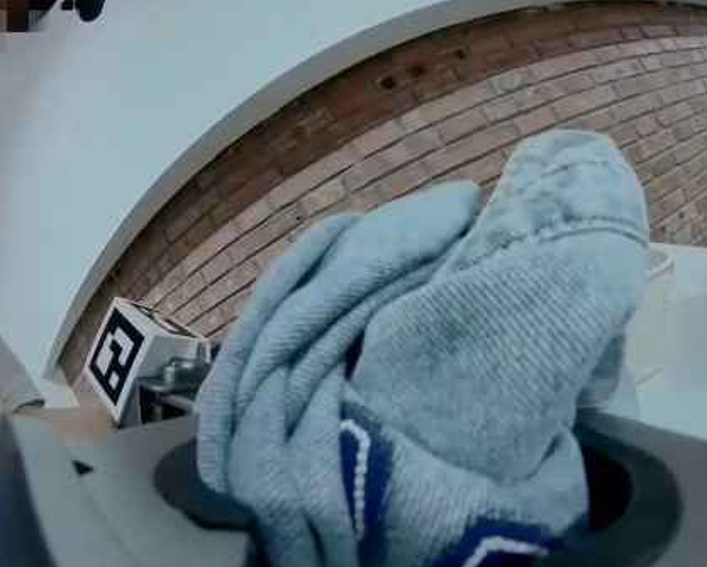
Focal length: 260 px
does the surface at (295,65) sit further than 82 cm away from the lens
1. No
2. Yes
1.
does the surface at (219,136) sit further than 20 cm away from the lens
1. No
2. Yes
2.
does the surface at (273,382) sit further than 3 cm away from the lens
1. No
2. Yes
2.
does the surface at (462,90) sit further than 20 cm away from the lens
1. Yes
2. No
1.
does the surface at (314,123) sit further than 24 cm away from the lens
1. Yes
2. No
1.
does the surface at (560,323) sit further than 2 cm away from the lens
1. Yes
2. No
1.
